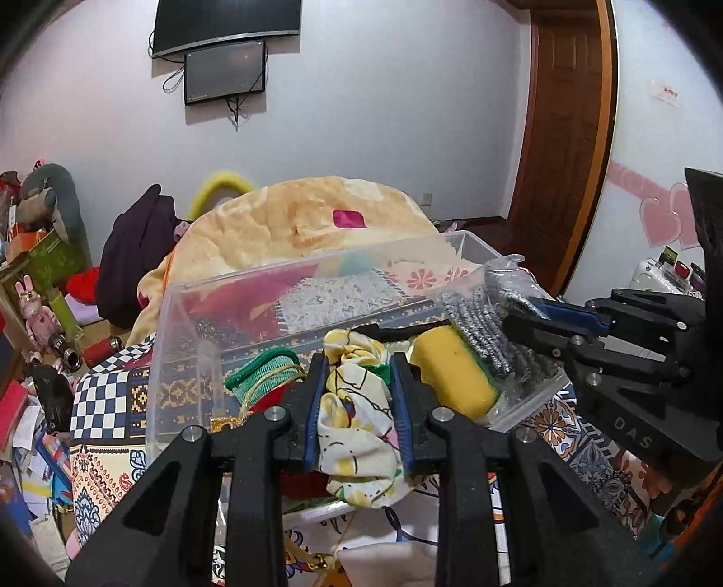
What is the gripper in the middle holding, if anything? A white and yellow patterned cloth
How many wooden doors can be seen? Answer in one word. One
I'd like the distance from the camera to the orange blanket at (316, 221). approximately 2 feet
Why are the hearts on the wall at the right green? They're pink, not green.
